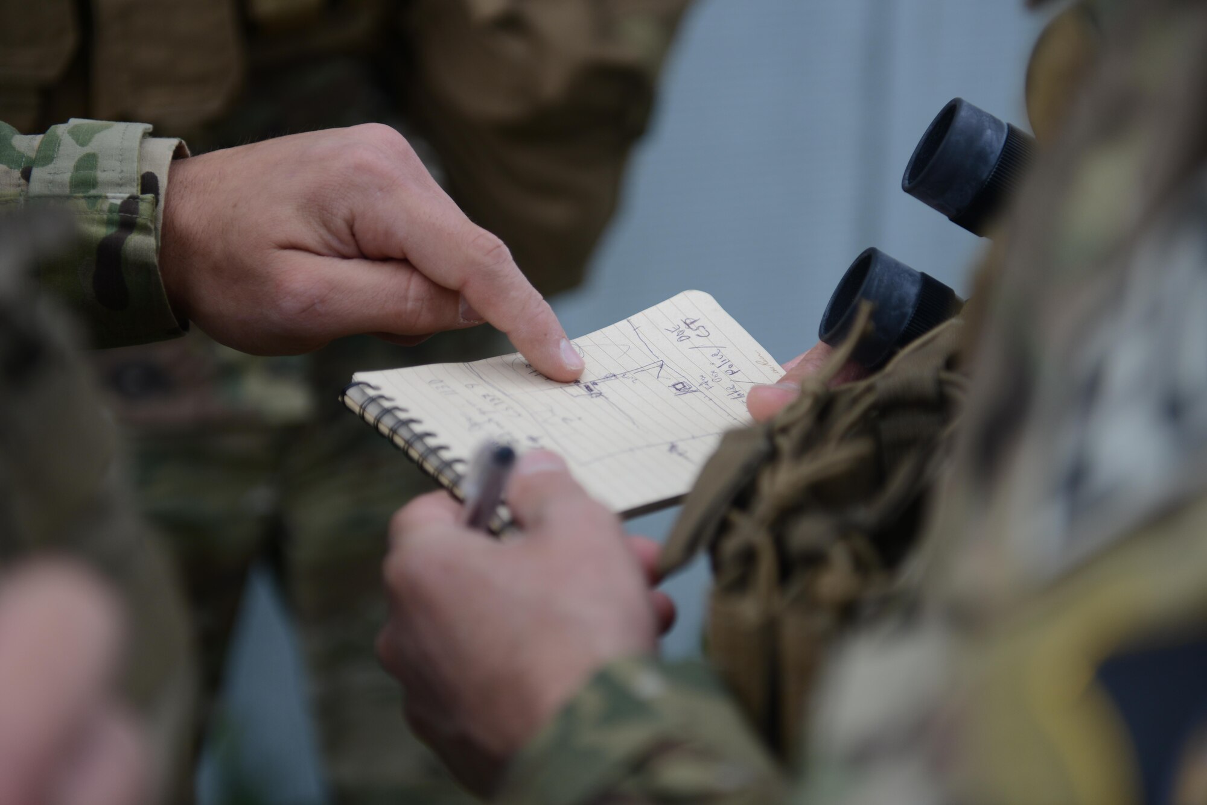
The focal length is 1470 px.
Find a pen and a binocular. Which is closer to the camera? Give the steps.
Pen: pixel (486, 483), depth ≈ 42.6 cm
Binocular: pixel (953, 189), depth ≈ 47.5 cm
Comparison: 42.6 < 47.5
Closer to the camera: pen
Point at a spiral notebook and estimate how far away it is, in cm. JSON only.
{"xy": [588, 417], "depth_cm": 52.5}
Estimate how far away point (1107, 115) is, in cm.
30.9
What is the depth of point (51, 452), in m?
0.328
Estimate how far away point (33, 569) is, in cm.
32.1
